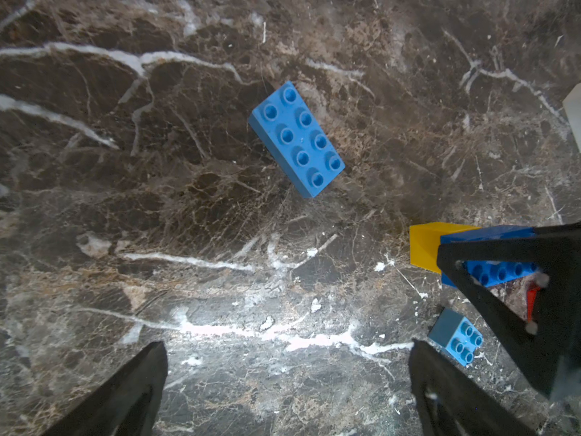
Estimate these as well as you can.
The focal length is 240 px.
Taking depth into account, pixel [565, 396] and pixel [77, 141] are 26.4 cm apart.
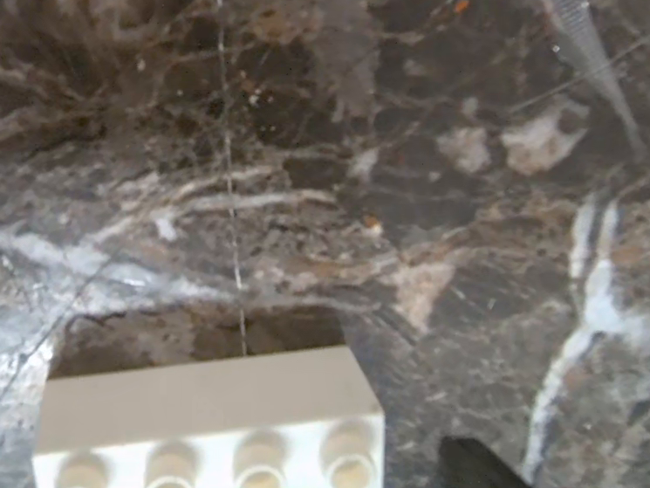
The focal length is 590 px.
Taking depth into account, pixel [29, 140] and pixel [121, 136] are 1.7 cm apart.
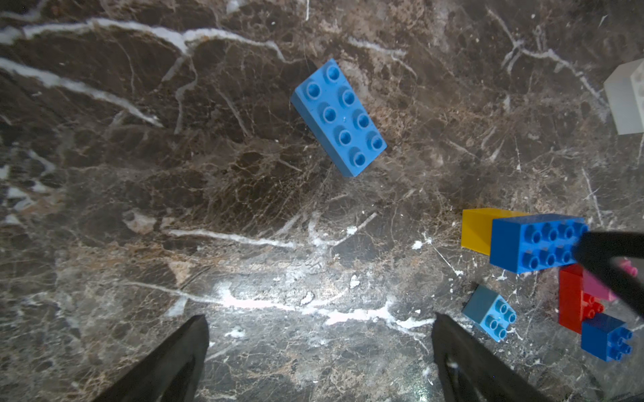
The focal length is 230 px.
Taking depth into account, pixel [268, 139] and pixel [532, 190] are 26.2 cm apart.
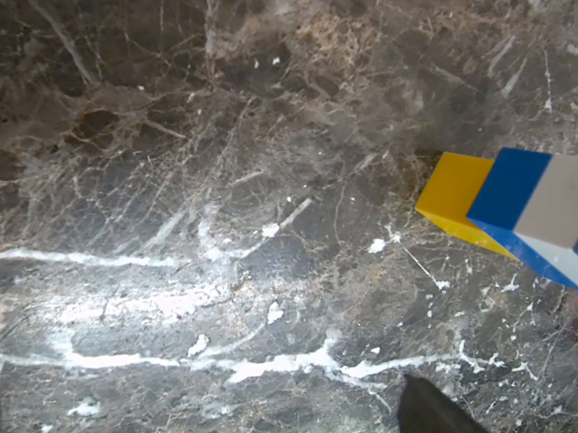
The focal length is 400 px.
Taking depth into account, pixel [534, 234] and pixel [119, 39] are 16.3 cm apart.
